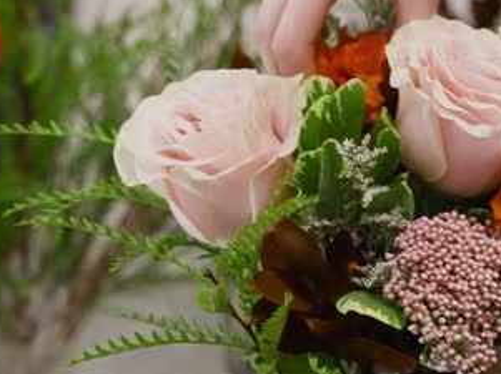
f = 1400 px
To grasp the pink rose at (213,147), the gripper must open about 7.2 cm.
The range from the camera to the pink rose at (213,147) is 51.3 cm.
